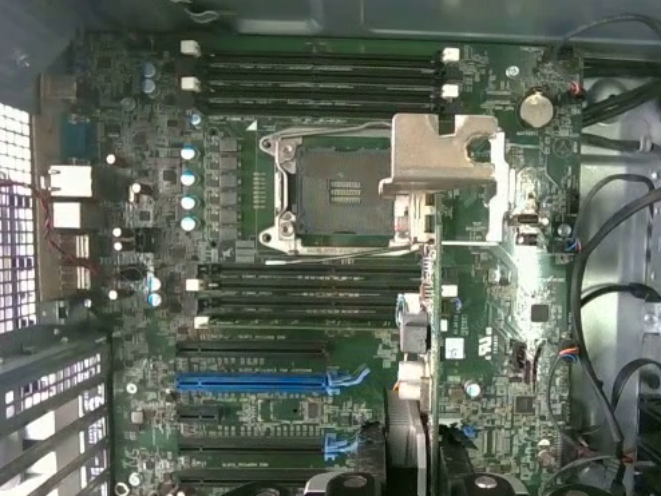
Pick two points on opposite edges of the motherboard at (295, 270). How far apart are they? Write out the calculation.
Actual size ≈ 29.7 cm
Edge pixels: (60, 290), (573, 247)
Size in pixels = √((573 − 60)² + (290 − 247)²) = 515 px
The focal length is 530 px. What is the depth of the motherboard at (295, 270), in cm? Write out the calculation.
Distance from the camera = focal length × actual size / size in pixels = 530 × 29.7 / 515 = 30.6 cm
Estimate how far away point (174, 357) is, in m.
0.320
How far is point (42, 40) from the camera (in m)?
0.242
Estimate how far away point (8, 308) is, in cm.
25.6
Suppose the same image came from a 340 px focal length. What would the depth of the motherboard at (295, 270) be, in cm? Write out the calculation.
Distance from the camera = focal length × actual size / size in pixels = 340 × 29.7 / 515 = 19.6 cm
